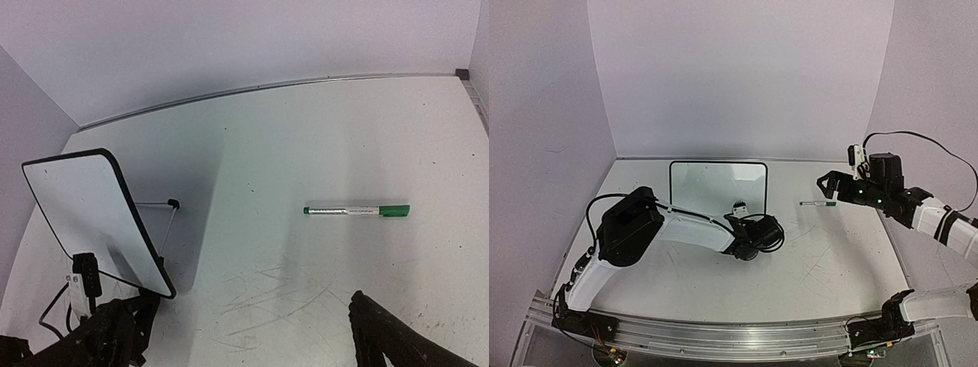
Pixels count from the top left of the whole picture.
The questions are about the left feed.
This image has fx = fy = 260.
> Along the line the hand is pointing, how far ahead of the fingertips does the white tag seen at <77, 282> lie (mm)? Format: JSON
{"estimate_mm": 113}
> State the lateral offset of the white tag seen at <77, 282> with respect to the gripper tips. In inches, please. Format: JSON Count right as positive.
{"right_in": -7.4}
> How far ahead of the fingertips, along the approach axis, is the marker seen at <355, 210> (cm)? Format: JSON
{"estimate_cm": 20.4}
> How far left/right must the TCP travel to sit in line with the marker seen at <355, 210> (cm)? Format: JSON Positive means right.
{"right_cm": 14.7}
